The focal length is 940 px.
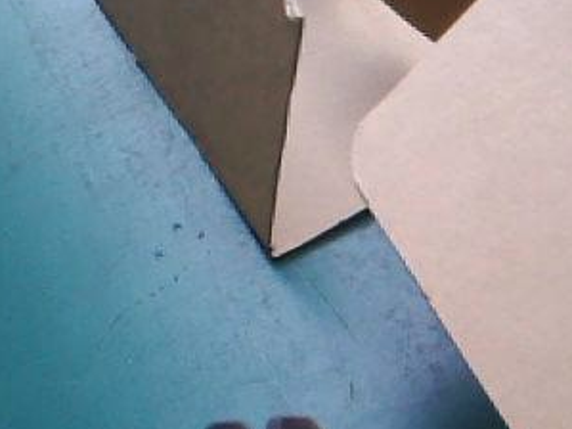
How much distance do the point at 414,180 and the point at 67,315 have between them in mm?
157

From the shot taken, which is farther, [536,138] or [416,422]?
[416,422]

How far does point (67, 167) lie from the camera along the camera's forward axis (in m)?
0.378

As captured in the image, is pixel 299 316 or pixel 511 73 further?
pixel 299 316

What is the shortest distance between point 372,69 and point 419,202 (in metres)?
0.162

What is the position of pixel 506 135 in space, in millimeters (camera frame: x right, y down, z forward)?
(50, -18, 217)

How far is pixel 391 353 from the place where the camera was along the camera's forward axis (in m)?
0.307

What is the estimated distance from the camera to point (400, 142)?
23.6 cm

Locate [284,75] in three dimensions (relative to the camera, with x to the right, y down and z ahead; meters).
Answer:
(-0.001, -0.043, 0.293)

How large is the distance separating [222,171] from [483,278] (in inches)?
6.27

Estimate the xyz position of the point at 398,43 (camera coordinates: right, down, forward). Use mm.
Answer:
(46, -70, 389)

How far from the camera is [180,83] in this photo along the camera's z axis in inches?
14.66

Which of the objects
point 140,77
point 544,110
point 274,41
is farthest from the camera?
point 140,77

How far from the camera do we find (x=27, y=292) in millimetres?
344

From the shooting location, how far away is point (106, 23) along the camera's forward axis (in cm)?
42.7

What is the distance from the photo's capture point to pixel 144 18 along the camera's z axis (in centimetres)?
38.6

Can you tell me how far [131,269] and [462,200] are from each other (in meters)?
0.156

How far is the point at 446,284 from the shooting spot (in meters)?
0.225

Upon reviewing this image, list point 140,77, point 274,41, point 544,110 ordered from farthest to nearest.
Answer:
point 140,77
point 274,41
point 544,110

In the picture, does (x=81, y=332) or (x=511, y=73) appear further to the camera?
(x=81, y=332)

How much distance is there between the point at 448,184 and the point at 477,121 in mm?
16

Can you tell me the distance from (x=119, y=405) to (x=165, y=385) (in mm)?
16

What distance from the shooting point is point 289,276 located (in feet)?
1.085
